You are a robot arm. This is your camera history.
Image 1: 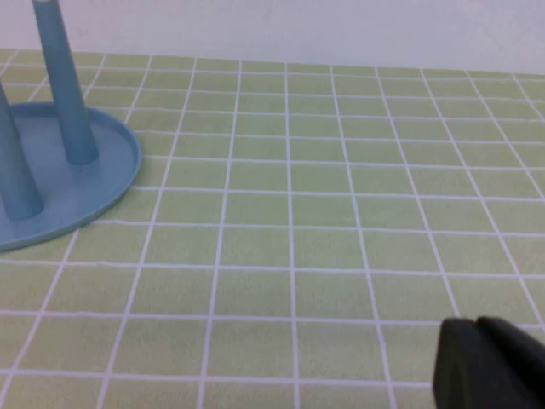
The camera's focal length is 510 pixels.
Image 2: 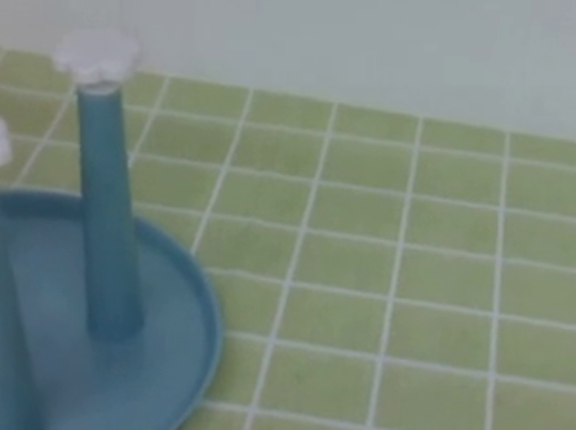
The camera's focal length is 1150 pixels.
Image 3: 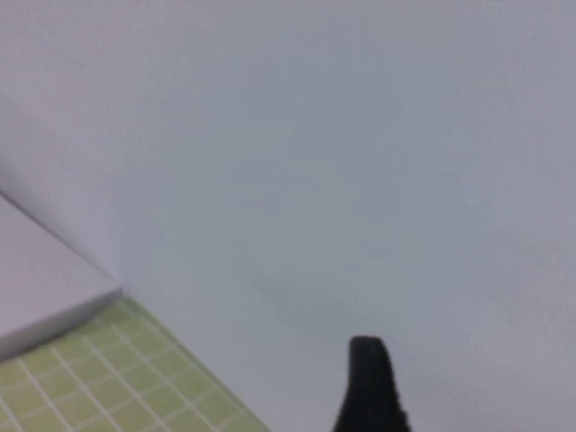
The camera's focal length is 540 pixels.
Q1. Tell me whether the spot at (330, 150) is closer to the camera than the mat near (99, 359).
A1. Yes

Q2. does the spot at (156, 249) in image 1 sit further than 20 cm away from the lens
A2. Yes

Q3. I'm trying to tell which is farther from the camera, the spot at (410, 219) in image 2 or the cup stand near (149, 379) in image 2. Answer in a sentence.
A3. Comparing the cup stand near (149, 379) in image 2 and the spot at (410, 219) in image 2, the more distant object is the spot at (410, 219) in image 2.

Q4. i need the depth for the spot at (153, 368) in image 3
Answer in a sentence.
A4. The range from the camera to the spot at (153, 368) in image 3 is 69 cm.

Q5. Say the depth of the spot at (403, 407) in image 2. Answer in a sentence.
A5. The camera sees the spot at (403, 407) in image 2 at a depth of 47 cm.

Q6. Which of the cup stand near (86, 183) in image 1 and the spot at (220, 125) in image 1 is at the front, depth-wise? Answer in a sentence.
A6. Comparing the cup stand near (86, 183) in image 1 and the spot at (220, 125) in image 1, the smaller distance from the camera belongs to the cup stand near (86, 183) in image 1.

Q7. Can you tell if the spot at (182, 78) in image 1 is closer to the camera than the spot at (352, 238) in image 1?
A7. No

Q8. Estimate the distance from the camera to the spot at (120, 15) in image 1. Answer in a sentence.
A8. From the lens, the spot at (120, 15) in image 1 is about 53 cm away.

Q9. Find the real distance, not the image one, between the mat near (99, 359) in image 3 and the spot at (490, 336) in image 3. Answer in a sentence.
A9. As the crow flies, the mat near (99, 359) in image 3 to the spot at (490, 336) in image 3 is 51 cm.

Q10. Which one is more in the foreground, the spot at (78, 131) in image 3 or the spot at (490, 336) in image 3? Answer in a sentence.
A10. Depth-wise, of the spot at (78, 131) in image 3 and the spot at (490, 336) in image 3, the nearer is the spot at (490, 336) in image 3.

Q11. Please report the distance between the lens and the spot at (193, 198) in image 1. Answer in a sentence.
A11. The spot at (193, 198) in image 1 has a depth from the camera of 37 cm.

